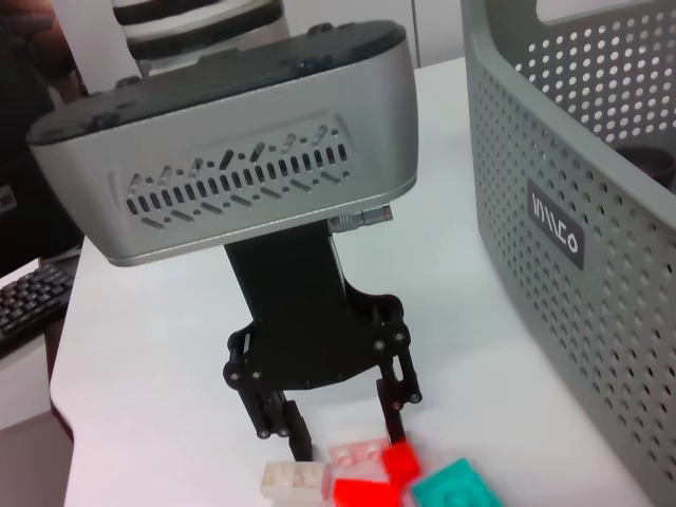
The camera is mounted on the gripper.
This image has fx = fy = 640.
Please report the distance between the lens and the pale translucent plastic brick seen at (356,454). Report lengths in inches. 13.0 inches.
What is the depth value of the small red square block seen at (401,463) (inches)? 12.2 inches.
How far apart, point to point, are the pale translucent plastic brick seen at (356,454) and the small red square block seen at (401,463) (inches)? 1.1 inches.
